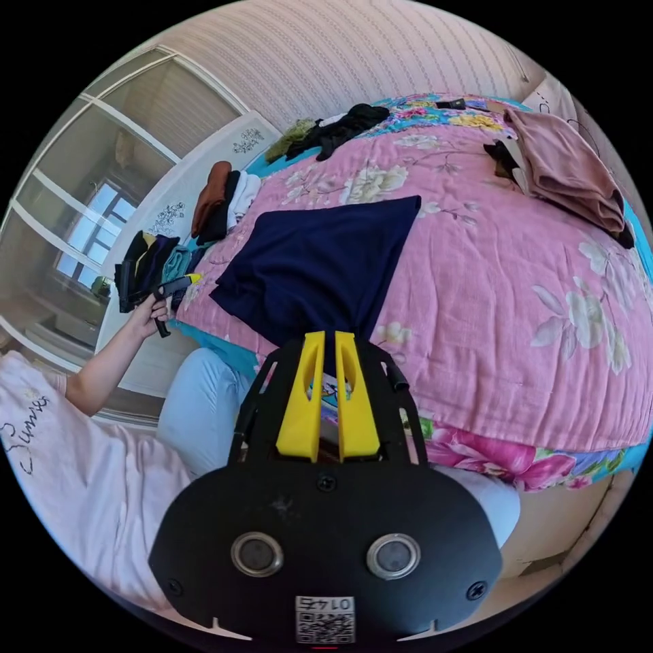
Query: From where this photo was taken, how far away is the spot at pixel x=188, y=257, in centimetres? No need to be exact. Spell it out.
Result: Fifty-nine centimetres
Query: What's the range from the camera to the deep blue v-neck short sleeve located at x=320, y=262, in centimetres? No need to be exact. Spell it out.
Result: Twenty-six centimetres
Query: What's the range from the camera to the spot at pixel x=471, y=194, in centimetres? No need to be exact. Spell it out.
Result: Twenty centimetres
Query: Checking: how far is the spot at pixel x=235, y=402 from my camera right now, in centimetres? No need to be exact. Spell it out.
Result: Forty-three centimetres
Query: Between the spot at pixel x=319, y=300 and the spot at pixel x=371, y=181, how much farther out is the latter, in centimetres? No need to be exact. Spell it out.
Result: Eight centimetres
